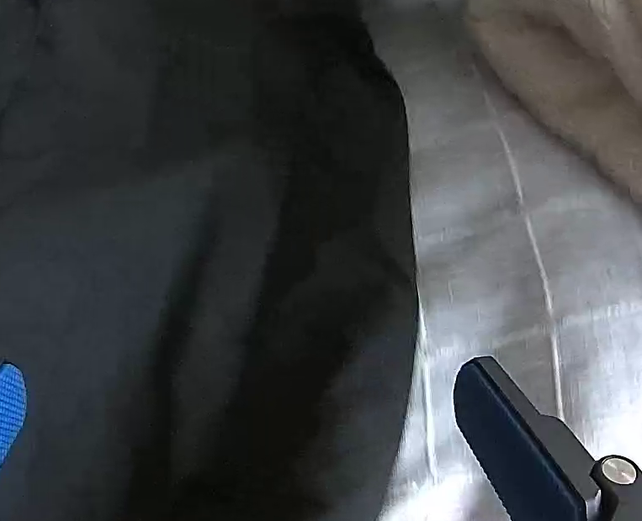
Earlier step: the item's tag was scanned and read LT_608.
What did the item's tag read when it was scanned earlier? The tag read LT_608.
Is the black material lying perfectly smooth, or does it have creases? It has soft creases and folds.
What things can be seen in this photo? A large piece of black fabric, a shiny grey surface with seam-like lines, a fuzzy beige material, a dark gripper finger and a small blue textured tip are in view.
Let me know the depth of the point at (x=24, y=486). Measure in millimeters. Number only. 200
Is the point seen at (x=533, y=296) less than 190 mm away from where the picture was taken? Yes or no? No.
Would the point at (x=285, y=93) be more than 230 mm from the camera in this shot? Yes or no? Yes.
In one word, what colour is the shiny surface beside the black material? Grey
